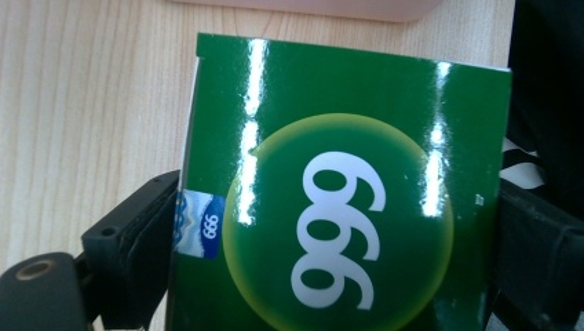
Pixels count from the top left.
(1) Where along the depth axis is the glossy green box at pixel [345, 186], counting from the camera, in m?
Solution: About 0.074 metres
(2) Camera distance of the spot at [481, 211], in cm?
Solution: About 7.4 centimetres
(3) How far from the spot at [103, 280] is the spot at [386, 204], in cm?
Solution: About 6.5 centimetres
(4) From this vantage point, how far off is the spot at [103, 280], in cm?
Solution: About 6.1 centimetres
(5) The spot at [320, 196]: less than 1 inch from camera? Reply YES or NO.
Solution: NO
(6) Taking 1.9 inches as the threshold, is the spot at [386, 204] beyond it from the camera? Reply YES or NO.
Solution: YES
